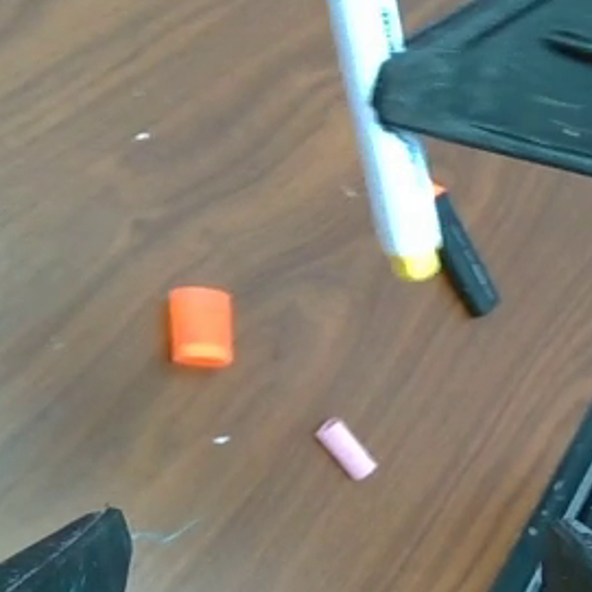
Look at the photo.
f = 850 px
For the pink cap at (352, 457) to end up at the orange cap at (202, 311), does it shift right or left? Left.
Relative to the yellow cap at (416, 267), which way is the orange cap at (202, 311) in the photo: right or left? Left.
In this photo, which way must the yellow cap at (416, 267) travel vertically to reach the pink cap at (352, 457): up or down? Down.
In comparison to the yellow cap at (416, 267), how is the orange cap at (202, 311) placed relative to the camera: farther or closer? Farther.
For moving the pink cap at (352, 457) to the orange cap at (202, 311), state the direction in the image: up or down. Up.
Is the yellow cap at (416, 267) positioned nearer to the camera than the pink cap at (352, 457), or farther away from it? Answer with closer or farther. Closer.
